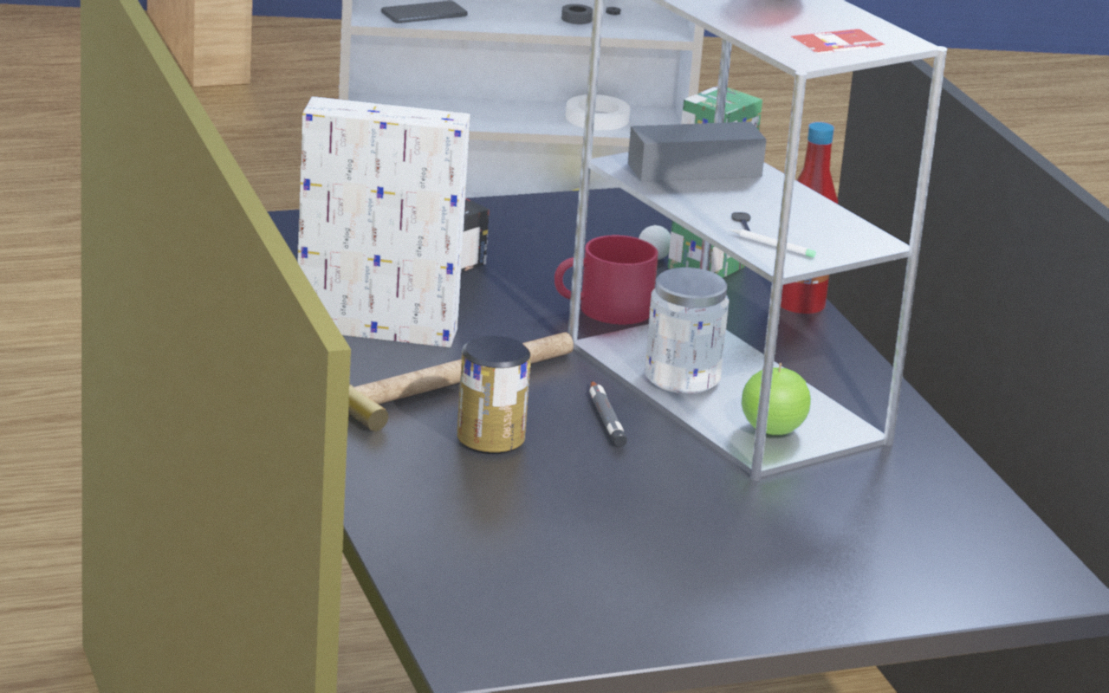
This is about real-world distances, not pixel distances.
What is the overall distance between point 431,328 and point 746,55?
294.7 centimetres

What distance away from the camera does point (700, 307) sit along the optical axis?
10.497 ft

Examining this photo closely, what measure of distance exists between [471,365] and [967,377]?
821mm

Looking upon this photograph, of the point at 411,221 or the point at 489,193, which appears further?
the point at 489,193

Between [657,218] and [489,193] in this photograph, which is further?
[489,193]

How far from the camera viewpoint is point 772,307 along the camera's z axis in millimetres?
2996

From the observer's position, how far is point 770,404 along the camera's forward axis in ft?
10.256

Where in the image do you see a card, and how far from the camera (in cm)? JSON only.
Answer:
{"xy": [838, 41], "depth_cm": 298.1}

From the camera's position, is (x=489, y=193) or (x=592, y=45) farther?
(x=489, y=193)

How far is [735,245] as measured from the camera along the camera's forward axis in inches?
120.41

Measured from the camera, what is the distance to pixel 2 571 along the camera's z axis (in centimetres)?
401.0

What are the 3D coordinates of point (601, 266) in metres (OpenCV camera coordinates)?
(0.056, -0.095, 3.392)

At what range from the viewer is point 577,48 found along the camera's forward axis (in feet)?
17.093

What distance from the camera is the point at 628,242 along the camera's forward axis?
11.355ft

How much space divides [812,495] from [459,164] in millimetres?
552

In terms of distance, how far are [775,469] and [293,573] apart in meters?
0.666

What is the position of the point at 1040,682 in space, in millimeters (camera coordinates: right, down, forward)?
(591, 408, 3490)

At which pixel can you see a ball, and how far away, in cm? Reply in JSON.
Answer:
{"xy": [658, 239], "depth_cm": 356.9}

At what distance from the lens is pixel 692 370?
10.585ft
